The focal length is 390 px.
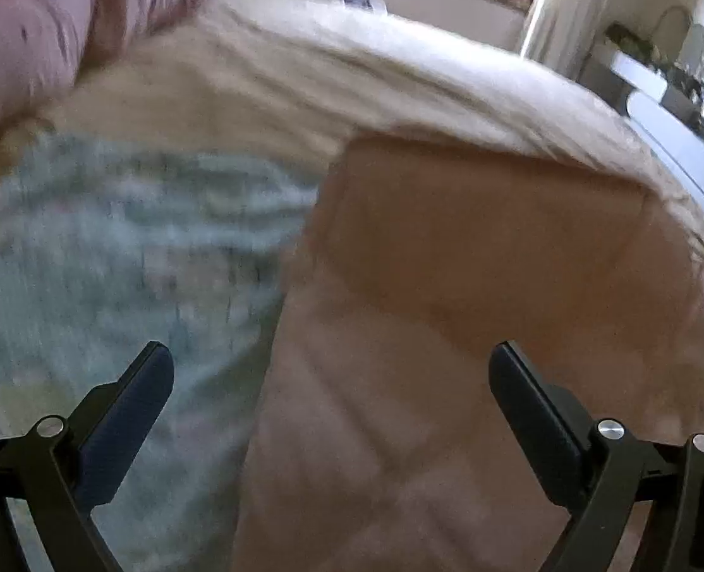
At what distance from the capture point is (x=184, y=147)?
0.386m

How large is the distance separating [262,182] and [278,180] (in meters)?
0.017

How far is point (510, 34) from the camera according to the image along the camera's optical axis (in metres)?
2.081

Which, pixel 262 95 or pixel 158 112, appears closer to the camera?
pixel 158 112

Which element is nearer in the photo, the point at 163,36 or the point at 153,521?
the point at 153,521

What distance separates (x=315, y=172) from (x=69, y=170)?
0.272 m

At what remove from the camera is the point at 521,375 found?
9.7 centimetres

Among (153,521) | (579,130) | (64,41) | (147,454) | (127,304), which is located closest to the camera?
(153,521)

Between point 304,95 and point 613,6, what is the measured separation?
2806 millimetres

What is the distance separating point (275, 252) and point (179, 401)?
14.7 cm

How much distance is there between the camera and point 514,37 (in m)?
2.092

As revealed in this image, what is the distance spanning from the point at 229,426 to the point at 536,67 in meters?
1.609

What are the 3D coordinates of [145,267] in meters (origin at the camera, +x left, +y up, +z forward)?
(0.165, 0.012, 0.282)

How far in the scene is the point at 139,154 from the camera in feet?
1.184

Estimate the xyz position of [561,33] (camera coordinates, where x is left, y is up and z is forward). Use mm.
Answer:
(-1429, 1603, 1892)

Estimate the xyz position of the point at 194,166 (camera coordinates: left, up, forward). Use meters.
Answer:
(0.164, 0.122, 0.367)

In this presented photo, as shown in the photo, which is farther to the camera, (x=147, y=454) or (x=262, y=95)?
(x=262, y=95)

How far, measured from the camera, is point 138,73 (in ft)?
1.623

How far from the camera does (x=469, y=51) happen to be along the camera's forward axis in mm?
1084

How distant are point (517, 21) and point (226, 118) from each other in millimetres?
2542

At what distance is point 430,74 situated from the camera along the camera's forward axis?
0.744 meters

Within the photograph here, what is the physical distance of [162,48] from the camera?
1.911ft

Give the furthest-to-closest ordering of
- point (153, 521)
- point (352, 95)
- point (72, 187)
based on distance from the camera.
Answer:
point (352, 95) → point (72, 187) → point (153, 521)
